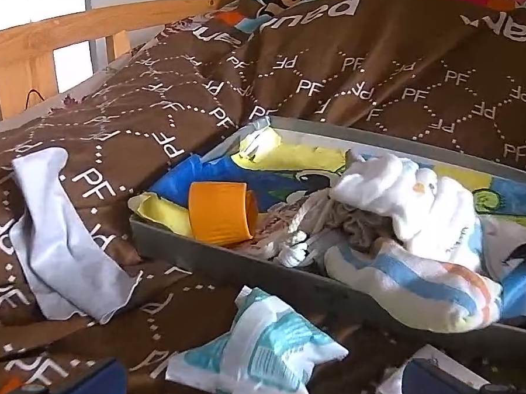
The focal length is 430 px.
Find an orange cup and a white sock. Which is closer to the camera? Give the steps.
Orange cup: pixel (221, 213), depth ≈ 29.8 cm
White sock: pixel (405, 196), depth ≈ 25.9 cm
Compare the depths: 25.9 < 29.8
Closer to the camera: white sock
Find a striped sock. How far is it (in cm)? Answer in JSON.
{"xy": [411, 281], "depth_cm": 22.9}
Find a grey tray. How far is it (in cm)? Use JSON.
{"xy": [235, 269], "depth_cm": 30.4}
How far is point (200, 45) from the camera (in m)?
0.745
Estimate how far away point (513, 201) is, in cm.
40.2
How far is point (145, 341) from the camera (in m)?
0.265
